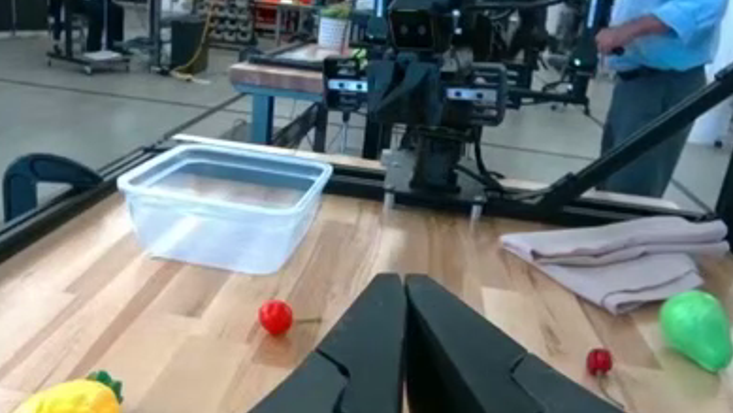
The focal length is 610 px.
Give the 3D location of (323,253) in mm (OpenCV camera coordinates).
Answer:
(-42, 46, 597)

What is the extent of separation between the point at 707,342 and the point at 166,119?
459.0cm

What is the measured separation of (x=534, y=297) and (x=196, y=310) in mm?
297

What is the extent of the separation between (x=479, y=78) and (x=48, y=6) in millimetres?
5752

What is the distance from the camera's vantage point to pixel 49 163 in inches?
25.13

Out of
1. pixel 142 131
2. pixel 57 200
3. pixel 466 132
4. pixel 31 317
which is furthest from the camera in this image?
pixel 142 131

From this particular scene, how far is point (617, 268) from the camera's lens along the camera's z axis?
0.61 meters

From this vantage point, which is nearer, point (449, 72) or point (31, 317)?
point (31, 317)

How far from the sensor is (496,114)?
1.903ft

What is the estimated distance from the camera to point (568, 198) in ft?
2.44

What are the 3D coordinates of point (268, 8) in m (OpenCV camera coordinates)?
(-0.826, -1.668, 5.109)

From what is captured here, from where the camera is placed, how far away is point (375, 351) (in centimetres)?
7.5

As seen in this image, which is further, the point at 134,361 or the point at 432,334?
the point at 134,361

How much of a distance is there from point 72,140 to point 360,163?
12.023ft

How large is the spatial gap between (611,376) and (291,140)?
6.931 feet

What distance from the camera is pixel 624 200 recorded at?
81.3cm

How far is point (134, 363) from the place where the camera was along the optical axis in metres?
0.40

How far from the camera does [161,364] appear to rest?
1.311ft

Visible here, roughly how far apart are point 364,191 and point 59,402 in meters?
0.52

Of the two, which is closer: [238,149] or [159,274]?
[159,274]

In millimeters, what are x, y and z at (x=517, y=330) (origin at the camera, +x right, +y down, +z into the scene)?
(122, 101, 498)

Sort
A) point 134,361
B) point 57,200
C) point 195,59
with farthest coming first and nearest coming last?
point 195,59 > point 57,200 > point 134,361

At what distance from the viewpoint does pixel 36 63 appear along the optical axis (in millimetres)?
5413
